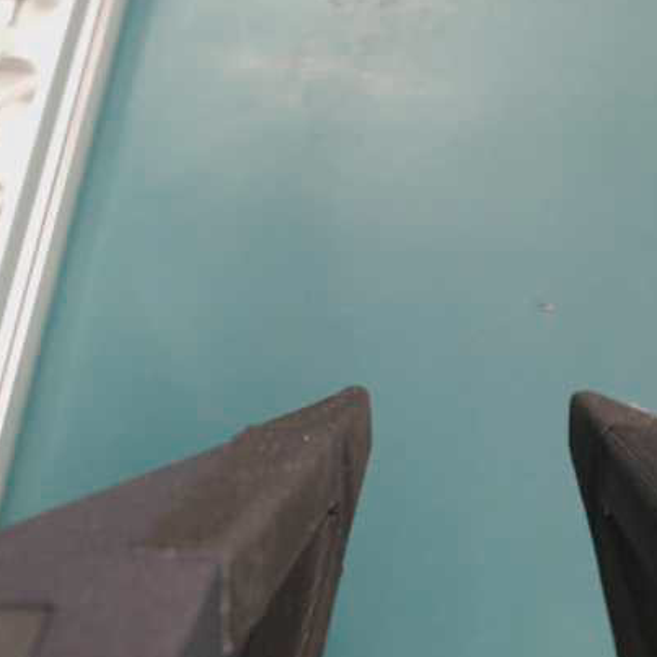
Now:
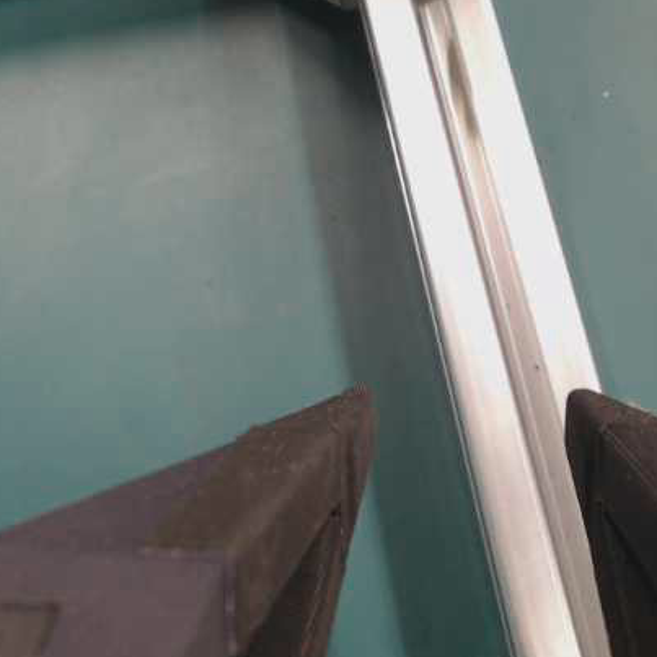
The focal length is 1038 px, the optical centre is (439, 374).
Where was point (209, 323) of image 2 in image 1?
out of view
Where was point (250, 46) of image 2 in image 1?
out of view
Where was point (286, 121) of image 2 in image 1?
out of view
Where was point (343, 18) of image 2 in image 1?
out of view
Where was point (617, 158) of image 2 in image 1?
out of view
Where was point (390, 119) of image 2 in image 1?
out of view
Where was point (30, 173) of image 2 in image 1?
out of view
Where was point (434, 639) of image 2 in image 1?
out of view
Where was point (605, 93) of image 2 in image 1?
out of view
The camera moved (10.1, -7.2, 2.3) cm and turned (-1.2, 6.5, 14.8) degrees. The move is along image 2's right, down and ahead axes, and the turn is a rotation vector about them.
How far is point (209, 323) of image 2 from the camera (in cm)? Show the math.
In image 1: out of view, so can't triangulate
Estimated depth: about 24.6 cm
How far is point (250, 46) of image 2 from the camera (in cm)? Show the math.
In image 1: out of view, so can't triangulate
Estimated depth: about 27.4 cm
